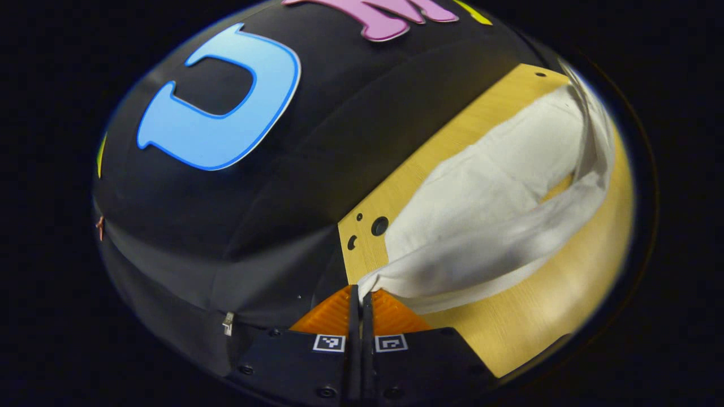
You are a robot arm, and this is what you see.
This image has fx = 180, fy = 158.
Measured from the camera, the surface at [417, 79] is 26.6 cm away.
Looking through the camera, the surface at [348, 272] is about 43.5 cm away.
The surface at [322, 96] lies at roughly 24.7 cm from the camera.
The photo places the surface at [263, 178] at a depth of 32.2 cm.
distance from the surface at [376, 185] to the surface at [462, 135] is roughly 28.4 cm
